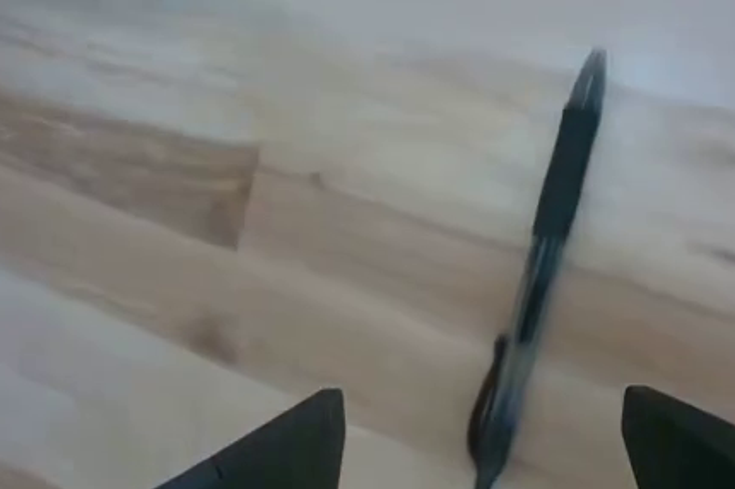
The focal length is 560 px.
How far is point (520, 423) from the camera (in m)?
0.182
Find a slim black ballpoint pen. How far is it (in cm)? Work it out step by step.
Position in the image: (494, 418)
Edge pixels: (475, 484), (604, 55)
Span in pixels = sqrt((604 - 475)^2 + (484 - 55)^2) = 448 px
Physical span: about 14.1 cm
Distance = focal length * physical span / span in pixels = 560 * 14.1 / 448 = 17.6 cm
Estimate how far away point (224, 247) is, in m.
0.209
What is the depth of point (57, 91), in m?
0.225
